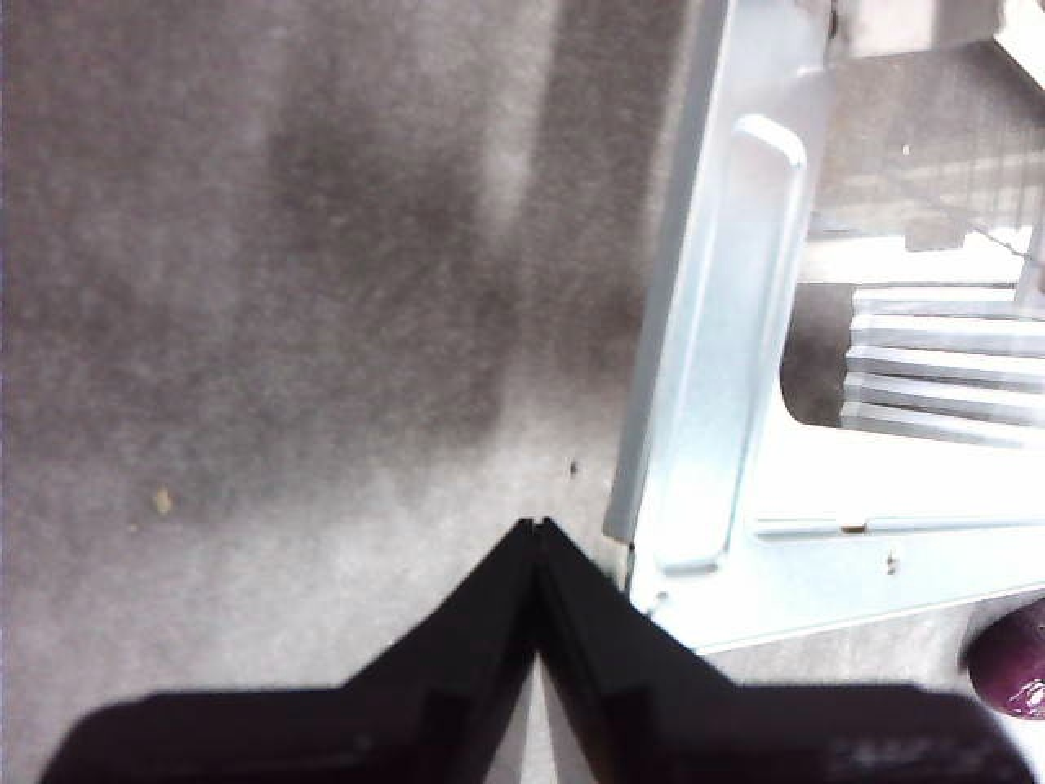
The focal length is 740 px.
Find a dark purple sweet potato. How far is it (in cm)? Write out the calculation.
Position in the image: (1013, 662)
Opposite edges: (1005, 616), (1005, 712)
Size in pixels = 712 - 616 = 96 px
Physical size: about 4.2 cm
Depth = focal length * physical size / size in pixels = 740 * 4.2 / 96 = 32.4 cm
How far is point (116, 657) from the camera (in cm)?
11.9
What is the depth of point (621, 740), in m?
0.063
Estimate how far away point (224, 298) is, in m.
0.118
